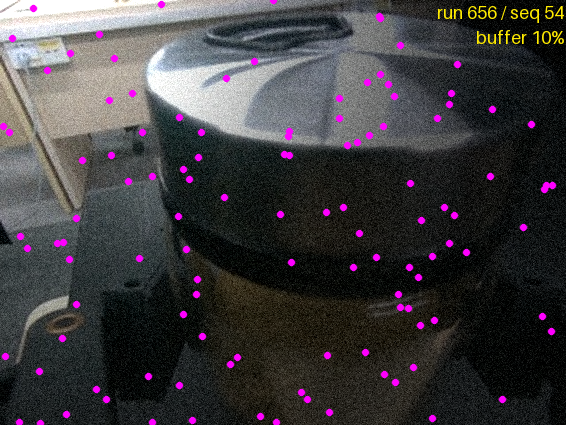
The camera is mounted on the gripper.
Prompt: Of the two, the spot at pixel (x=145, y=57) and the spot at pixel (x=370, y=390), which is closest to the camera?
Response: The spot at pixel (x=370, y=390), it seems.

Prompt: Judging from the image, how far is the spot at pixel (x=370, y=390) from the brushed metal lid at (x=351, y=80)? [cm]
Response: 5.0 cm

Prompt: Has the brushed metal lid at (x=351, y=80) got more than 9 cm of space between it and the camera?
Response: no

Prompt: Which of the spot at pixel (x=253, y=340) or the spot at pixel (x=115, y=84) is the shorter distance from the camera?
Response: That's the spot at pixel (x=253, y=340).

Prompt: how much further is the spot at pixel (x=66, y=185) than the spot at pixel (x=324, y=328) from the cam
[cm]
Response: Around 161.1 cm, I think.

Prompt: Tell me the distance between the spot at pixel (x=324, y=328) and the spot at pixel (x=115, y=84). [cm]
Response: They're about 165.4 cm apart.

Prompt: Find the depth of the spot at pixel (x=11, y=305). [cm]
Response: About 131.3 cm from the camera.

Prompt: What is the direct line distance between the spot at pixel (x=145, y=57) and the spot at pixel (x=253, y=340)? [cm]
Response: Looks like 159.9 cm.

